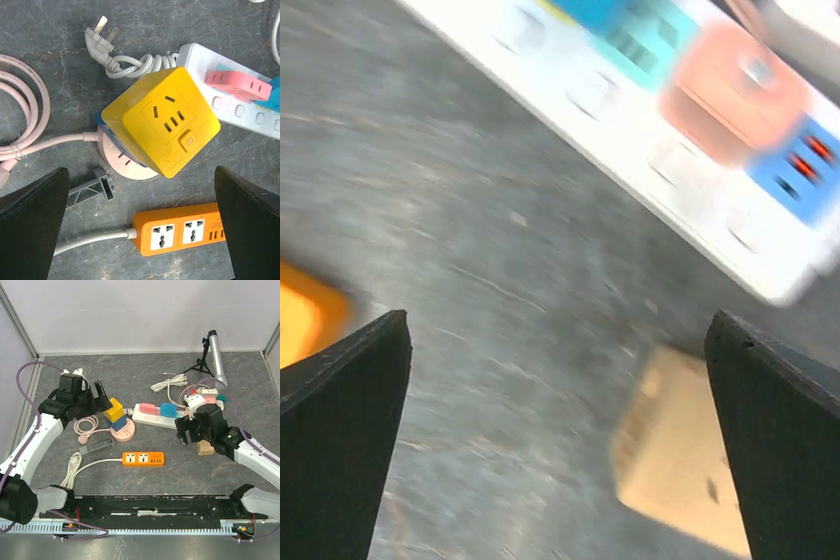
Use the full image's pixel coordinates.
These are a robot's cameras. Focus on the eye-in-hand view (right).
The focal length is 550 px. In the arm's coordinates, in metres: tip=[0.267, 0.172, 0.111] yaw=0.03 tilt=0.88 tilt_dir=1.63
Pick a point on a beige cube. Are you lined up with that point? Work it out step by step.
Beige cube: at (675, 453)
Spot straight below the gripper: (567, 292)
Gap right in the picture ≈ 0.040 m
Gap up in the picture ≈ -0.054 m
Picture right, in the arm's axes = (cos(yaw), sin(yaw)) = (cos(0.03), sin(0.03)) = (1.000, 0.030)
Picture up, in the arm's axes = (-sin(yaw), cos(yaw)) = (-0.030, 1.000)
Move = gap right · picture right + gap up · picture up = 0.040 · (1.000, 0.030) + (-0.054) · (-0.030, 1.000) = (0.042, -0.053) m
Target = tip + move = (0.267, 0.172) + (0.042, -0.053) = (0.309, 0.119) m
Distance to move = √(0.042² + (-0.053)²) = 0.068 m
Lined up (within 0.02 m)? 0.068 ≥ 0.02, so no
